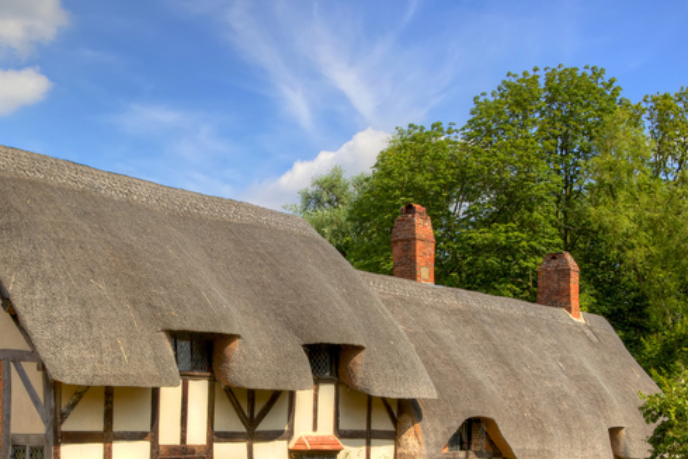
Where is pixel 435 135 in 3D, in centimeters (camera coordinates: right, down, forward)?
(283, -289, 3085)

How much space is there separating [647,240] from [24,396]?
20614 millimetres

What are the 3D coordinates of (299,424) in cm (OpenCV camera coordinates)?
(-65, 287, 1405)

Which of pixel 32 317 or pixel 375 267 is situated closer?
pixel 32 317

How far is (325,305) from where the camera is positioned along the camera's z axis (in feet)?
47.6

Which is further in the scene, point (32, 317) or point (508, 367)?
point (508, 367)

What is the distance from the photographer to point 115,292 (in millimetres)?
11598

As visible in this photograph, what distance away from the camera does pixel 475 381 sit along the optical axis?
1708 cm

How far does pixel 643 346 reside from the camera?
28575 mm

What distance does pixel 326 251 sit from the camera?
17.2 metres

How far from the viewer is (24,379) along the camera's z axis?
36.6 feet

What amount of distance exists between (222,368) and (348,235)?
25120 millimetres

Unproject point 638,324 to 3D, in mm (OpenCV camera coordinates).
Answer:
(8815, 2910, 29656)

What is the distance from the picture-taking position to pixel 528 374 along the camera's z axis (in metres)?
18.9

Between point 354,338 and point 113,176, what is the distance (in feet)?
14.4

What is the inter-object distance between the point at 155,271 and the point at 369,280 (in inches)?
255

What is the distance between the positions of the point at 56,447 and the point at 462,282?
1954cm

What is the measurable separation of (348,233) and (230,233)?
73.3ft

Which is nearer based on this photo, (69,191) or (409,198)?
(69,191)

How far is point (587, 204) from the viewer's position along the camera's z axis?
1189 inches

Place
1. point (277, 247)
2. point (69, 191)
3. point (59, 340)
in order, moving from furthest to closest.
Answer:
point (277, 247) → point (69, 191) → point (59, 340)

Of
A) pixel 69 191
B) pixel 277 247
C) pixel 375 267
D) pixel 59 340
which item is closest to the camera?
pixel 59 340

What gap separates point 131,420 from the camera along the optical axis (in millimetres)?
11662
